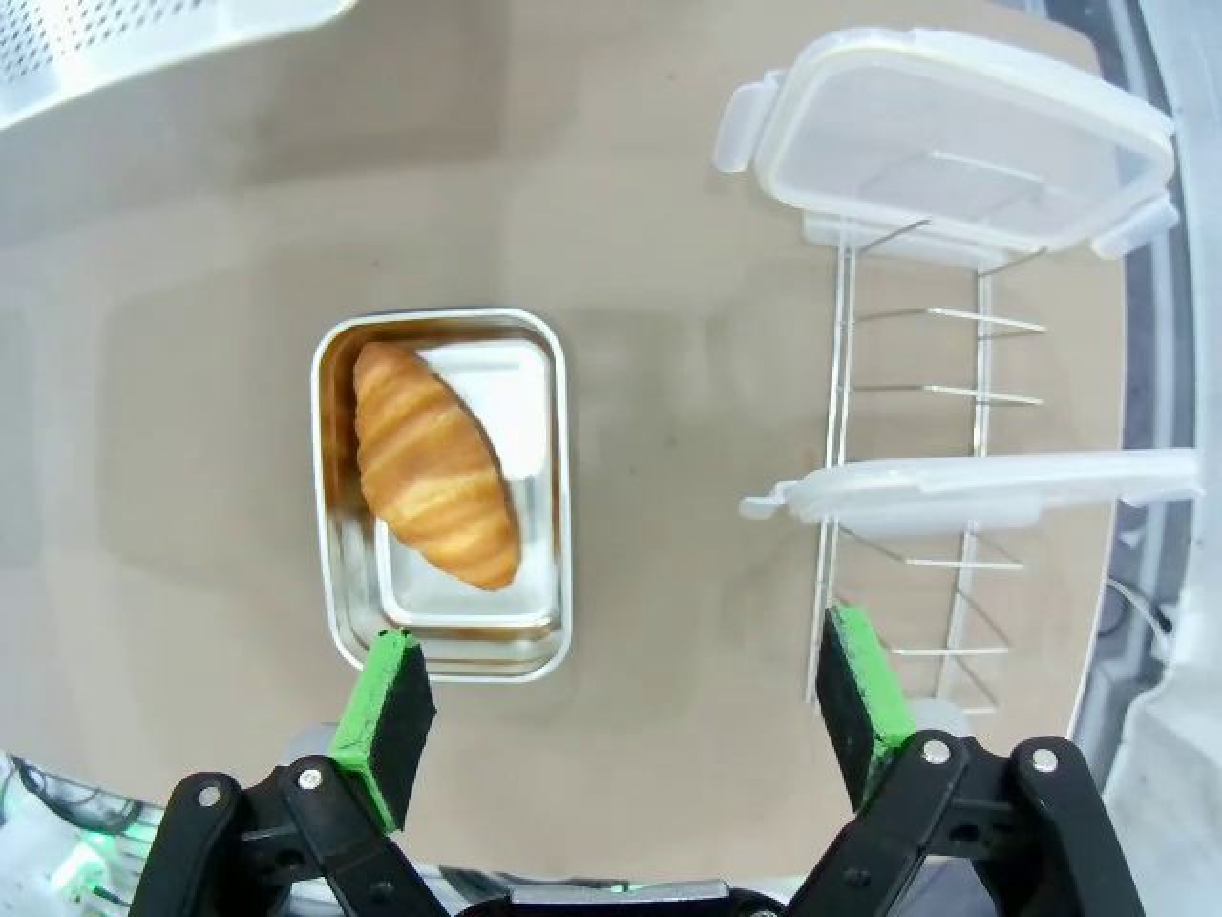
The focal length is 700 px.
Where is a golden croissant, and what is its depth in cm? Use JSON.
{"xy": [430, 469], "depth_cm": 33.5}
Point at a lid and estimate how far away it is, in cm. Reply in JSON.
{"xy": [982, 142], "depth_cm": 24.3}
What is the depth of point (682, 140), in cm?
35.7
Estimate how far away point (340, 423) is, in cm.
34.7
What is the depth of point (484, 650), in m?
0.382
